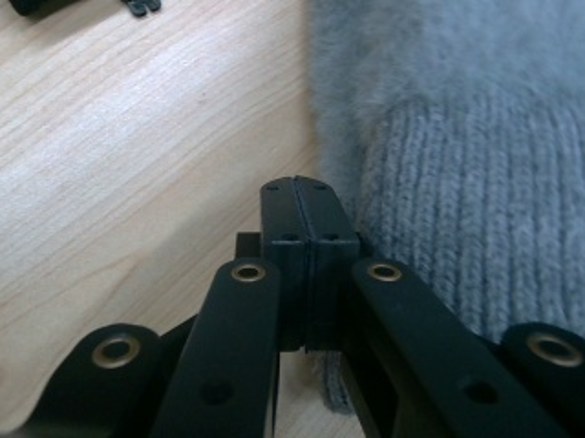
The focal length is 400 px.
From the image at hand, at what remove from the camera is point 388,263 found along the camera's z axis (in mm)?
81

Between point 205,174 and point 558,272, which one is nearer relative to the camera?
point 558,272

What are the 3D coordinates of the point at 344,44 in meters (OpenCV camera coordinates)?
(0.020, -0.068, 0.156)

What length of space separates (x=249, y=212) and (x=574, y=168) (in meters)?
0.096

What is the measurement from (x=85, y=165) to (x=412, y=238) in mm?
104

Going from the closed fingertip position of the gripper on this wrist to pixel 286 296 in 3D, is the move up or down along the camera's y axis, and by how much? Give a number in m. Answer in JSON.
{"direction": "down", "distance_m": 0.021}

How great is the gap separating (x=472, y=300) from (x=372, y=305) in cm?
4.6

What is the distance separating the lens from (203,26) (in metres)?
0.150

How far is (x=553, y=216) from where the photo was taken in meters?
0.107

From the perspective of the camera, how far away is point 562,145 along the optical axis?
115 millimetres

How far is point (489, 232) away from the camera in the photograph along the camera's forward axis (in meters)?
0.107

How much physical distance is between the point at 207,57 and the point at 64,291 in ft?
0.315

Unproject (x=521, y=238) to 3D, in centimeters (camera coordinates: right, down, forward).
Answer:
(5.9, 0.5, 10.5)

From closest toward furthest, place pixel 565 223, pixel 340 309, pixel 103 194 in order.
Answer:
pixel 340 309
pixel 565 223
pixel 103 194

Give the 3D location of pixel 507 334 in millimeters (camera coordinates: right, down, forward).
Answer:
(34, 18, 64)

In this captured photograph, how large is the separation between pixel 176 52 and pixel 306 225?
95 mm

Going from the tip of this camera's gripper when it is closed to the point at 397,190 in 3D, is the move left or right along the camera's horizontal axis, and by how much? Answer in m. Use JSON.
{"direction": "right", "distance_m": 0.033}

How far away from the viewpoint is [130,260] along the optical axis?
12.4 cm

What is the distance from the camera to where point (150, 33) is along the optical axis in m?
0.143

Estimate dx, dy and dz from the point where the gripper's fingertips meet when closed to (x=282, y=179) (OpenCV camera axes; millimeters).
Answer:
(-1, -8, 15)

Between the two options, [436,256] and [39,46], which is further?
[39,46]

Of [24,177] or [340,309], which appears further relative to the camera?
[24,177]

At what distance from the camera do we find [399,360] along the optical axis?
58mm

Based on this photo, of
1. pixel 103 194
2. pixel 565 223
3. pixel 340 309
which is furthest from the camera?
pixel 103 194

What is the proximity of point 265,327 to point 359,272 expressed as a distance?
0.078 ft

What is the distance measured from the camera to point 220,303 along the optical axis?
0.220 feet

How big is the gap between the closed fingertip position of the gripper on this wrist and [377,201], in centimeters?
2.6
